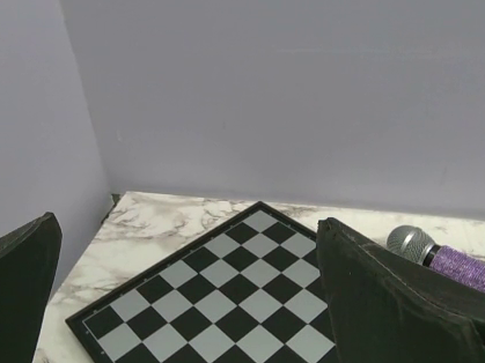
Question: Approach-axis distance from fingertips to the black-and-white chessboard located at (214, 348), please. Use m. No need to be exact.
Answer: Around 0.08 m

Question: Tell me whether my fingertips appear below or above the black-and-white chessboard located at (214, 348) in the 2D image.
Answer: Above

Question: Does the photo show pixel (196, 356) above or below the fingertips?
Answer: Below

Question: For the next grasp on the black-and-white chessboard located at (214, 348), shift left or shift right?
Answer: Right

